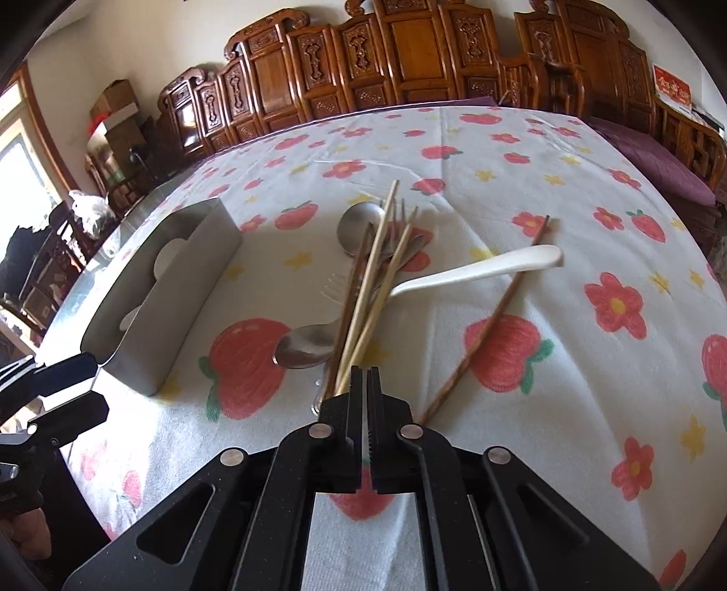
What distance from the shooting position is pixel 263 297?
21.6 centimetres

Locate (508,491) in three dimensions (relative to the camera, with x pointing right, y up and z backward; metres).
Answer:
(0.037, -0.046, -0.052)

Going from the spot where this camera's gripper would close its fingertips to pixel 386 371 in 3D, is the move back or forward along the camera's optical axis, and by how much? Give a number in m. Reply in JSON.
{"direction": "forward", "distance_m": 0.023}

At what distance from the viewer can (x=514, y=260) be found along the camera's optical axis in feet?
0.366

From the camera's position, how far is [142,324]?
0.542 ft

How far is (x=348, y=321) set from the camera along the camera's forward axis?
0.557ft

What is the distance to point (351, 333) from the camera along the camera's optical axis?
0.160 metres

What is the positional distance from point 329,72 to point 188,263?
1.241 meters

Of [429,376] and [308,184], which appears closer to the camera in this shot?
[429,376]

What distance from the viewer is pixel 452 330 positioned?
157mm

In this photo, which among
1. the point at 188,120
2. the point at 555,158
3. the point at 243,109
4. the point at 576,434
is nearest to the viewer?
the point at 576,434

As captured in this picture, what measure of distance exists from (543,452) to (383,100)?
1.297 metres

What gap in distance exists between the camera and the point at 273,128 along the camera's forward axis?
1177mm

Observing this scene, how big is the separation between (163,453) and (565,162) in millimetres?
506

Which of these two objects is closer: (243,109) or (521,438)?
(521,438)

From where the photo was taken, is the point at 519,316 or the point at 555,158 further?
the point at 555,158

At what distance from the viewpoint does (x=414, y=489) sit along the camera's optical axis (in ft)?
0.224

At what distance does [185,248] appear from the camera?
8.10 inches

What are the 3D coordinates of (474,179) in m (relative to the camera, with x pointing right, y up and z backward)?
(0.116, 0.132, -0.252)

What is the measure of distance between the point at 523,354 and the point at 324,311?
0.130 m

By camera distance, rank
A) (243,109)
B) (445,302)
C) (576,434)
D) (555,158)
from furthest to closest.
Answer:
(243,109), (555,158), (445,302), (576,434)

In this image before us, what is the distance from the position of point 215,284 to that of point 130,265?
0.423 ft

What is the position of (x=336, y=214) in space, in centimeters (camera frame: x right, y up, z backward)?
(-2.5, 9.0, -26.4)

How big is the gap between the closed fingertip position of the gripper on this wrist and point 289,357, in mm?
45

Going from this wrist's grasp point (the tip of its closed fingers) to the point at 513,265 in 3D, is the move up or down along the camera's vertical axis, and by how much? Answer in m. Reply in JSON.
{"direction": "up", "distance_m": 0.055}

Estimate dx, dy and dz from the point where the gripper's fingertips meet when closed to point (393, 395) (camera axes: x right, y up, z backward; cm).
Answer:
(1.6, -1.0, -1.3)

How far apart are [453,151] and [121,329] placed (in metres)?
0.438
